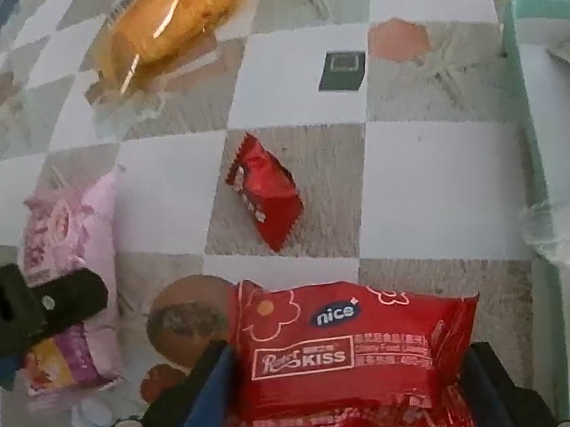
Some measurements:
From the camera's view, is it untrue that the red pack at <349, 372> is not to the right of the small red candy at <258, 176>?
1) yes
2) no
1
Using a camera frame where z increases straight out from the lens, is the z value of the red pack smaller than that of the small red candy at <258, 176>?
1) no
2) yes
2
If a scanner read the photo column by column starting from the left, which would it reach first: the red pack or the small red candy at <258, 176>?
1) the small red candy
2) the red pack
1
Scanning the photo from top to bottom, do you reach the small red candy at <258, 176> before the red pack?
1) no
2) yes
2
